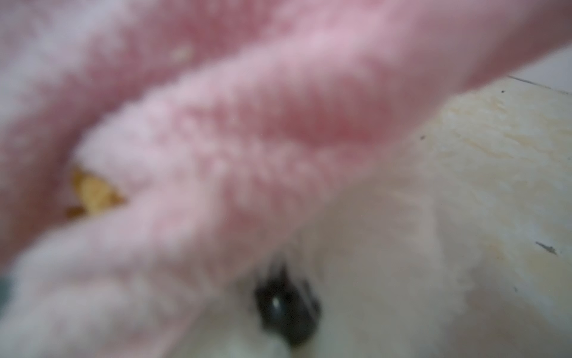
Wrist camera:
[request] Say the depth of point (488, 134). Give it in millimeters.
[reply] 300
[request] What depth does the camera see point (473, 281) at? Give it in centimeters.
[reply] 18.1
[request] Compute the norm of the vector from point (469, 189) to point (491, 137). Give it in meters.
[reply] 0.117
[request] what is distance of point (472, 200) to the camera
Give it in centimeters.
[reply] 23.3
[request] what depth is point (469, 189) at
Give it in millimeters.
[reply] 244
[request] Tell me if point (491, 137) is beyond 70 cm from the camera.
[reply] No.
